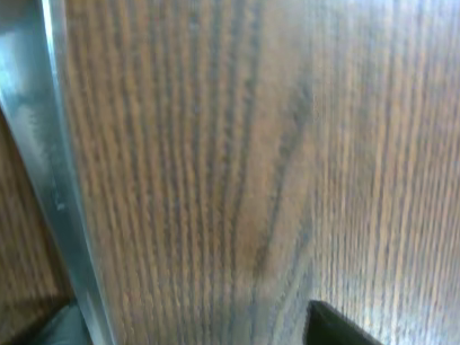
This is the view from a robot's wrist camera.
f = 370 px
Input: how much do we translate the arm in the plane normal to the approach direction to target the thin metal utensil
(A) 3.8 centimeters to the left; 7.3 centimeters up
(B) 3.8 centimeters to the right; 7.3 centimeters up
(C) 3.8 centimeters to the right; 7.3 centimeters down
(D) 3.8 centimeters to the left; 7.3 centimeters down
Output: (A) 3.8 centimeters to the left; 7.3 centimeters up
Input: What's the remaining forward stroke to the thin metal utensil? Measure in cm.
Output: 1.2 centimeters
